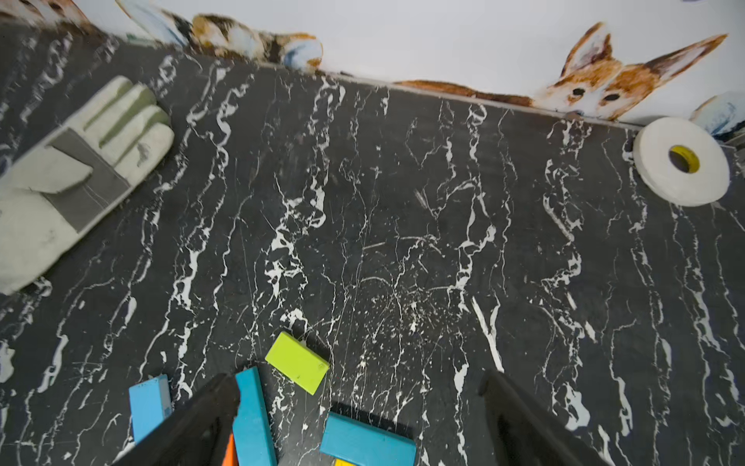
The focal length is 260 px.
wrist cam up-down from the tool axis to the light-blue block seen at (355, 442) = 7 in down
the lime green block seen at (298, 363) horizontal side vs hand = left
jaw alignment to the blue block seen at (148, 393) = 8 in left; 6 in down
